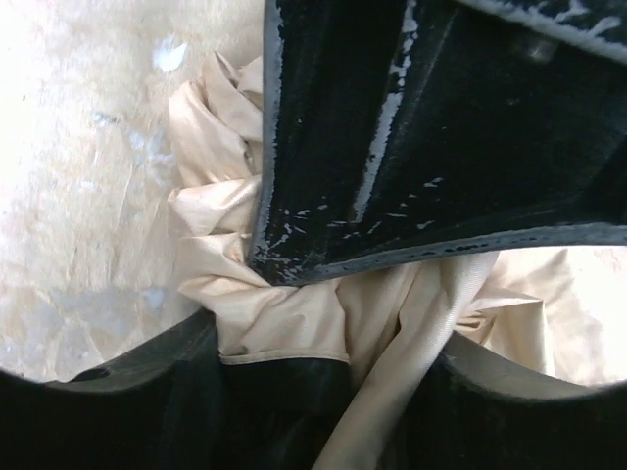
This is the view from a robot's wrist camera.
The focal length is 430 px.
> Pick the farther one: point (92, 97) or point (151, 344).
Point (92, 97).
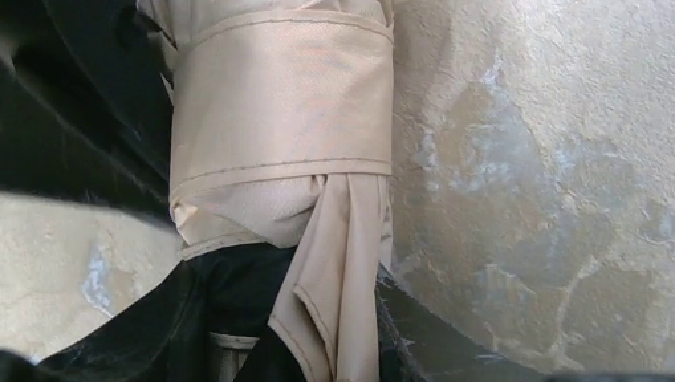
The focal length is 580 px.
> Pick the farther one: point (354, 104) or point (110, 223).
Point (110, 223).
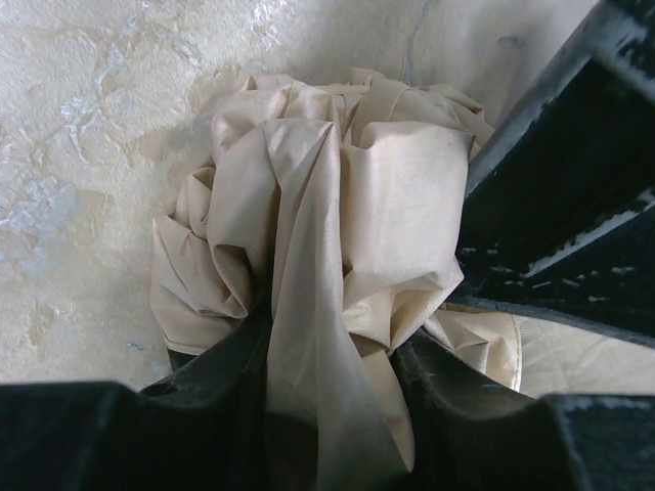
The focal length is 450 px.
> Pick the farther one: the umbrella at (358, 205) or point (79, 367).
Point (79, 367).
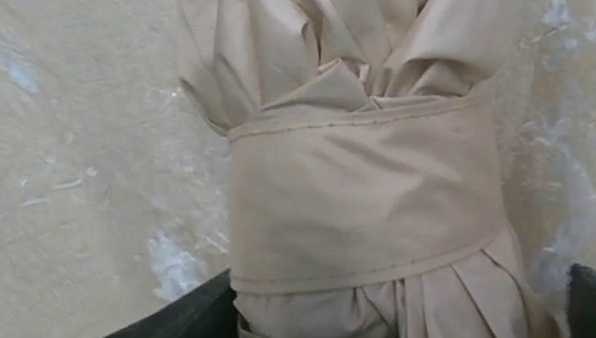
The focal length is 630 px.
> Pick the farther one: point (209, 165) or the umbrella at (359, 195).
Point (209, 165).
